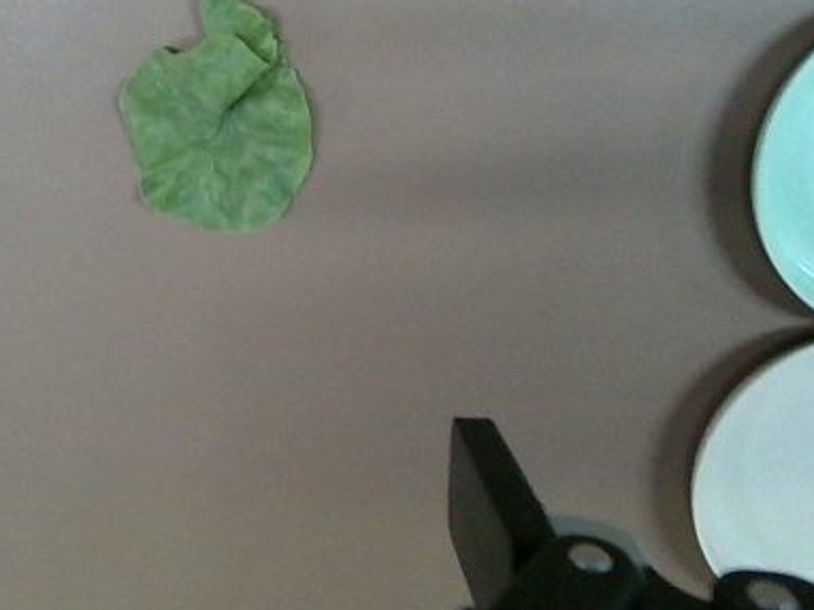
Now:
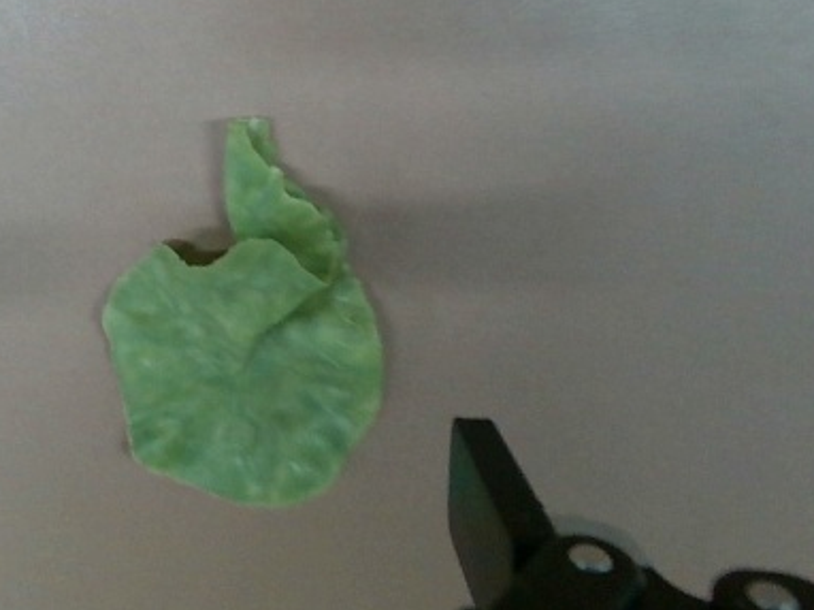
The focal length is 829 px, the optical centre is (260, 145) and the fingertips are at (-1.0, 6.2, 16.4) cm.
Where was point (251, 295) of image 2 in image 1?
[219, 76]
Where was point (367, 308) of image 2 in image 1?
[300, 88]
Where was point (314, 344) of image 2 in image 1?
[264, 113]
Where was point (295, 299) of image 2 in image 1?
[249, 78]
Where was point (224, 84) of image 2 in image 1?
out of view
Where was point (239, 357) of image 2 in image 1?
[213, 124]
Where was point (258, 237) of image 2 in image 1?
[223, 33]
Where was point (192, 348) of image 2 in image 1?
[181, 121]
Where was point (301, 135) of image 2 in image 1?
out of view
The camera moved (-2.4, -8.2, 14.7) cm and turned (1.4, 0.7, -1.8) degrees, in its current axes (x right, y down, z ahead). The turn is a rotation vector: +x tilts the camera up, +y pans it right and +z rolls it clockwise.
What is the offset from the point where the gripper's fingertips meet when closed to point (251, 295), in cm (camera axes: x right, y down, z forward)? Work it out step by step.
Match in image 1: (219, 76)
Lens distortion: small
Without the rotation = (219, 76) rotated by (-1.4, -0.7, 1.8) degrees = (211, 95)
Shift in y = 95 − 295 = -200 px
Pixels from centre = 95 − 145 = -50 px
Depth = (focal length × move down − pixels from centre × move ahead) / shift = (829 × (-8.2) − (-50) × 14.7) / (-200) = (-6797.8 − (-735)) / (-200) = -6062.8 / (-200) = 30.3 cm
Right of the camera = (x − centre x) × depth / focal length = (251 − 260) × 30.3 / 829 = -0.3 cm
Down from the camera = (y − centre y) × depth / focal length = (295 − 145) × 30.3 / 829 = 5.5 cm
Offset = (right, down, depth) − fingertips = (-0.3, 5.5, 30.3) − (-1.0, 6.2, 16.4) = (0.7, -0.7, 13.9) cm
If I closed now, would that point be between the fingertips? no
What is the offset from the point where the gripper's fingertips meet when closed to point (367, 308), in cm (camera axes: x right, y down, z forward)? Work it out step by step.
Match in image 1: (300, 88)
Lens distortion: small
Without the rotation = (300, 88) rotated by (-1.4, -0.7, 1.8) degrees = (291, 109)
Shift in y = 109 − 308 = -199 px
Pixels from centre = 109 − 145 = -36 px
Depth = (focal length × move down − pixels from centre × move ahead) / shift = (829 × (-8.2) − (-36) × 14.7) / (-199) = (-6797.8 − (-529.2)) / (-199) = -6268.6 / (-199) = 31.5 cm
Right of the camera = (x − centre x) × depth / focal length = (367 − 260) × 31.5 / 829 = 4.1 cm
Down from the camera = (y − centre y) × depth / focal length = (308 − 145) × 31.5 / 829 = 6.2 cm
Offset = (right, down, depth) − fingertips = (4.1, 6.2, 31.5) − (-1.0, 6.2, 16.4) = (5.1, 0.0, 15.1) cm
If I closed now, would that point be between the fingertips? no
